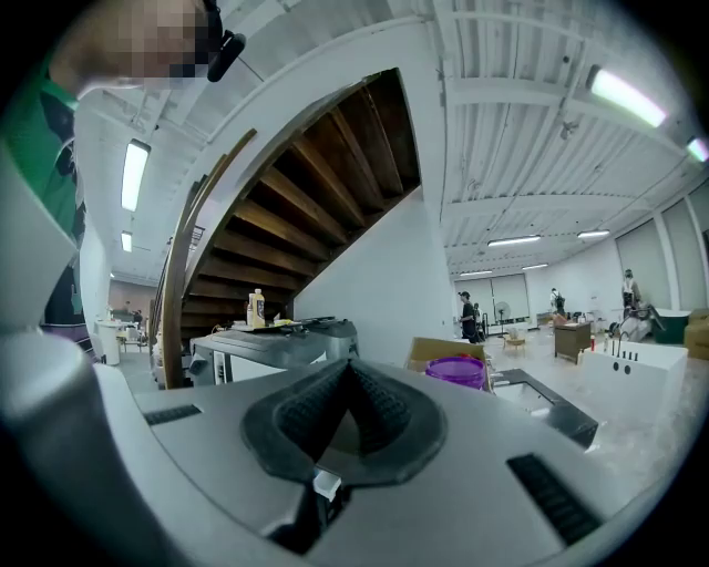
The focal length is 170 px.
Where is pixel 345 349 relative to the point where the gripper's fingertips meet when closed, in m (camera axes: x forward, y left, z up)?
(1.188, 0.052, -0.507)

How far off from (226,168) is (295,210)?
0.639 metres

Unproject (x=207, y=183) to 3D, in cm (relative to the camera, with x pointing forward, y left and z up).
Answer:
(97.9, 115.3, 77.3)

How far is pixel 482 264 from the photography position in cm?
423.3

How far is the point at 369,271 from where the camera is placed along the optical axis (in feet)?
5.936

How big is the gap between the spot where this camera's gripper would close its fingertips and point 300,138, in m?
1.196

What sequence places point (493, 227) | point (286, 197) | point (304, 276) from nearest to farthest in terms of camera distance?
1. point (286, 197)
2. point (304, 276)
3. point (493, 227)

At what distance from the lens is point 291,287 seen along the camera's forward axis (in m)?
1.981

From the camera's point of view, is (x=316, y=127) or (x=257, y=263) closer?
(x=316, y=127)

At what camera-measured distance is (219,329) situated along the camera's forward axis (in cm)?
141.1

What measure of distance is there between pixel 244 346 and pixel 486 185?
2.949 metres

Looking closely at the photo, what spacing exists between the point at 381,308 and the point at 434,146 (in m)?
1.553

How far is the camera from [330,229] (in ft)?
5.082

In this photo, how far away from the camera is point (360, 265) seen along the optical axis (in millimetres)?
1857

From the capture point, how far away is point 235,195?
0.831m

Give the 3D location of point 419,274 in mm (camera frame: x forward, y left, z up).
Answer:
(1634, -680, 61)

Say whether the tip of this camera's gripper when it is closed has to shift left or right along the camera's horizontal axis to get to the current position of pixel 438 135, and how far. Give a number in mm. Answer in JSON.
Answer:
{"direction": "right", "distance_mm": 655}

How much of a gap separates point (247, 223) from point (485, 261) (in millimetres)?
5548

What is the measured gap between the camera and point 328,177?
1.122 meters

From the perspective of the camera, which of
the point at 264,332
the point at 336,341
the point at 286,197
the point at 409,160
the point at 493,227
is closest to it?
the point at 264,332

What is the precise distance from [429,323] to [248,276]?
1.816m

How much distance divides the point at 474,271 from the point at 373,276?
4522mm

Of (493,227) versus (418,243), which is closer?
(418,243)

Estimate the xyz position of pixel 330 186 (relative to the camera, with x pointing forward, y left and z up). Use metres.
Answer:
(1.168, 0.163, 0.707)

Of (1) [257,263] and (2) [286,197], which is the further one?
(1) [257,263]

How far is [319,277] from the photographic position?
2.032m

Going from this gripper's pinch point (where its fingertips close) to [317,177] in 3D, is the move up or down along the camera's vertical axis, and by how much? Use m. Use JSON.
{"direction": "up", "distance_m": 0.776}
